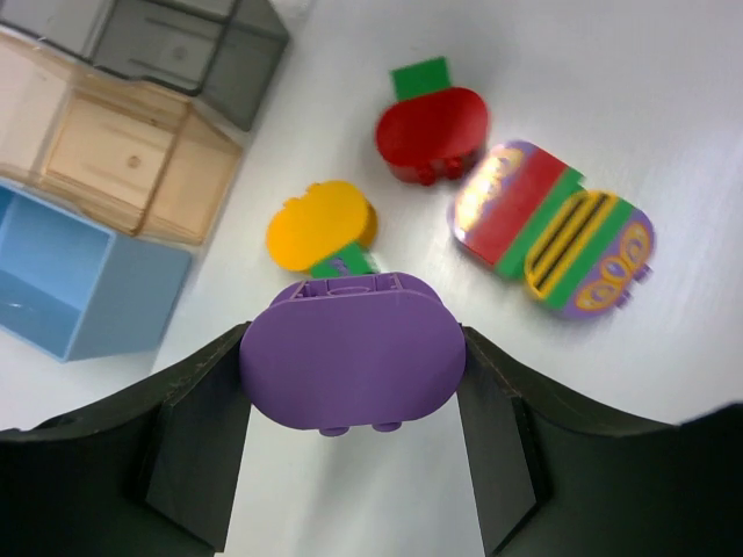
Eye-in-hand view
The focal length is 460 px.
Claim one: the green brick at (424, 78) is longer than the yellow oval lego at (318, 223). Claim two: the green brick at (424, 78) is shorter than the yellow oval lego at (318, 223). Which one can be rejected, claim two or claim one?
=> claim one
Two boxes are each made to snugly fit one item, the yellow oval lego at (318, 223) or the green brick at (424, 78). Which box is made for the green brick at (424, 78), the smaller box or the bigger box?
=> the smaller box
